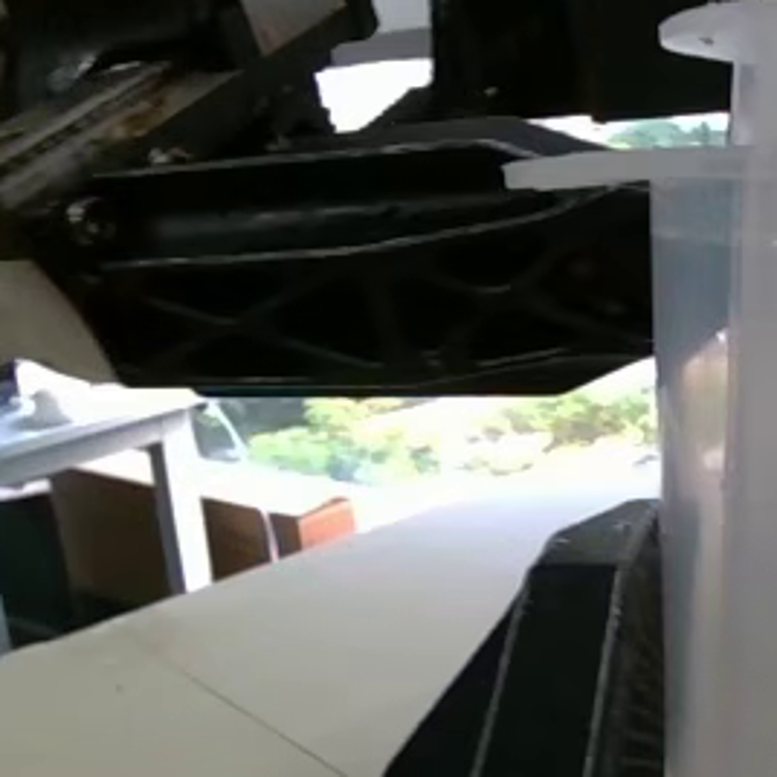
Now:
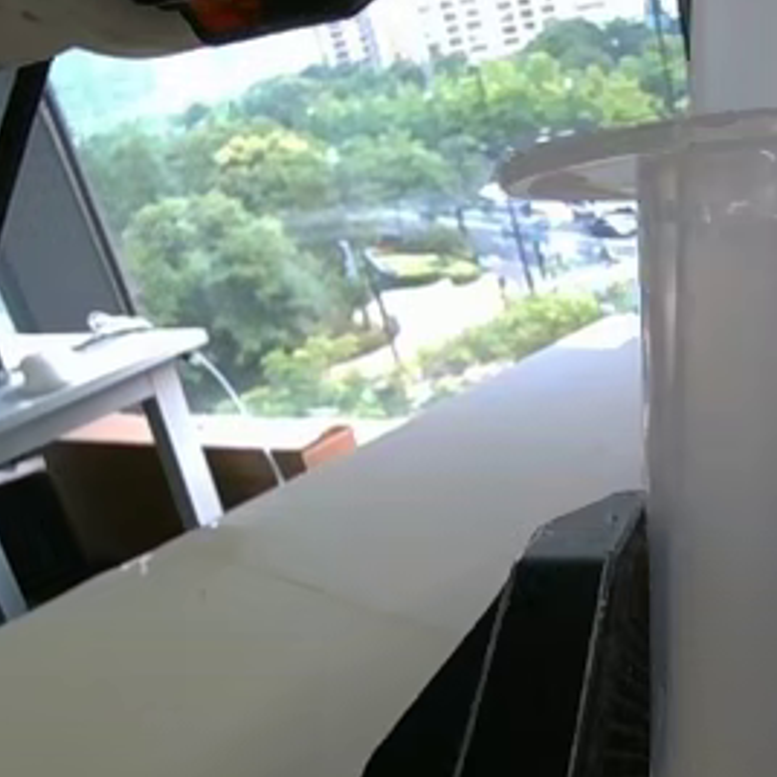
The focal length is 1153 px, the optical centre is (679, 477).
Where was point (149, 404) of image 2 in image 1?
[154, 447]
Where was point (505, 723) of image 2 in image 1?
on the gripper
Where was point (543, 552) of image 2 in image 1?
on the gripper
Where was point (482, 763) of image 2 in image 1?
on the gripper
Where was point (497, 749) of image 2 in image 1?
on the gripper
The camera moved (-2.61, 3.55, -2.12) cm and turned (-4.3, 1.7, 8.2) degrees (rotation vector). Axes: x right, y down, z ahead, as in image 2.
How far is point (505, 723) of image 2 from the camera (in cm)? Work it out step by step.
In image 1: it moves with the camera, so can't triangulate
Estimated depth ~ 6.8 cm
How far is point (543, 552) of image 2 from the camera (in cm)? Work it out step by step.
In image 1: it moves with the camera, so can't triangulate
Estimated depth ~ 8.6 cm
